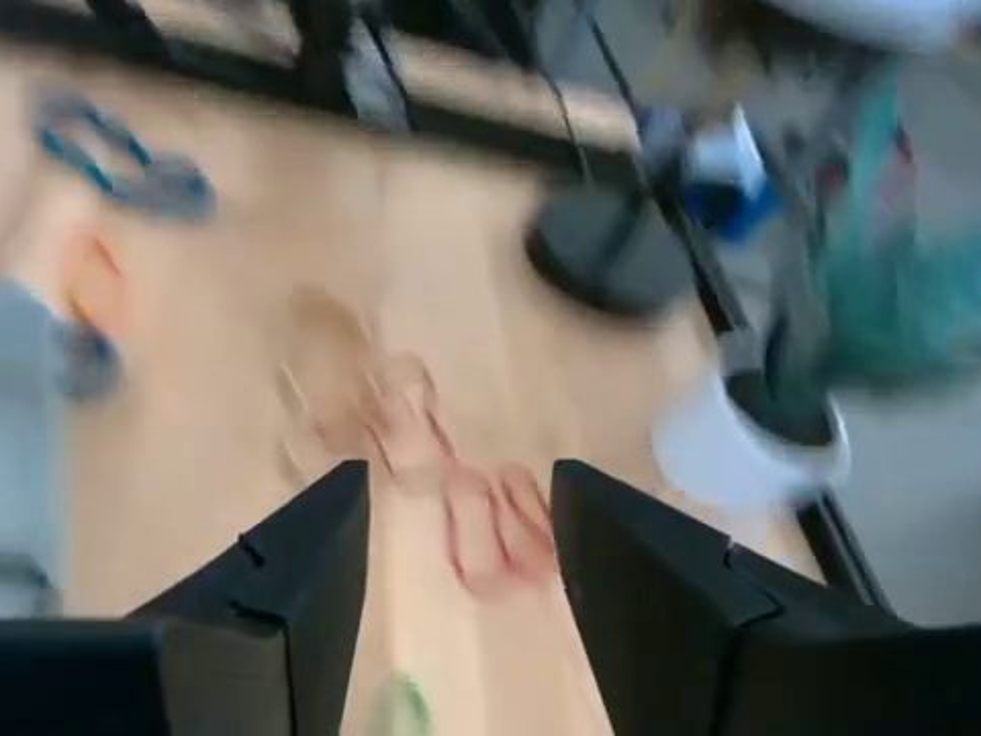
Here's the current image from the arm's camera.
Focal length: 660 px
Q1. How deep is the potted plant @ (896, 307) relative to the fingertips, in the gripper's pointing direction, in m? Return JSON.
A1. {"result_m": 0.23}

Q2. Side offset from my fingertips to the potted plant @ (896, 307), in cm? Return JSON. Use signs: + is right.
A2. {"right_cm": 25}

